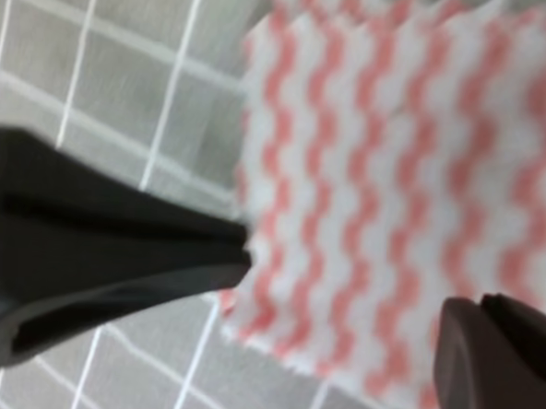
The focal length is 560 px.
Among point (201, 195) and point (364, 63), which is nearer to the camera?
point (364, 63)

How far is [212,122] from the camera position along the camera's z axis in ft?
0.65

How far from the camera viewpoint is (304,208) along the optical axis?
0.601ft

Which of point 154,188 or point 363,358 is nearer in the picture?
point 363,358

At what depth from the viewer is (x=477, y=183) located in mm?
158

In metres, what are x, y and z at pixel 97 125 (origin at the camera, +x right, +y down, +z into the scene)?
(-0.070, -0.031, 0.224)

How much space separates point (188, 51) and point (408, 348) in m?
0.12

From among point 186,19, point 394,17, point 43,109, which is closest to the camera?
point 394,17

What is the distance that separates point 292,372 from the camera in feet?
0.63

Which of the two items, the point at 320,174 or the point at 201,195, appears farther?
the point at 201,195

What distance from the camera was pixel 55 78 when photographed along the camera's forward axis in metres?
0.23

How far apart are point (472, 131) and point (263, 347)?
0.325 ft

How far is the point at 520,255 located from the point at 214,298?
103mm

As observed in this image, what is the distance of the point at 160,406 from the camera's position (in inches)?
8.72

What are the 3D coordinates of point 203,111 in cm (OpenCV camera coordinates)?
(-2.5, -3.3, 19.9)

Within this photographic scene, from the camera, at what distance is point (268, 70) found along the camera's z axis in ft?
0.61

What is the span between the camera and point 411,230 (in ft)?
0.55

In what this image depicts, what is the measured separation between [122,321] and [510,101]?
0.535 feet

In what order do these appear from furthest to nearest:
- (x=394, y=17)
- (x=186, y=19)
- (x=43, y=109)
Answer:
(x=43, y=109) > (x=186, y=19) > (x=394, y=17)

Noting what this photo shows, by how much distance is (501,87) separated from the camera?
15.3 cm

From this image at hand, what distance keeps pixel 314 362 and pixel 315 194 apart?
0.185ft

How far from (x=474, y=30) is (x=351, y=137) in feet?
0.14

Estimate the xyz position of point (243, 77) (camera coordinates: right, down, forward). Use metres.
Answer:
(-0.010, -0.043, 0.190)
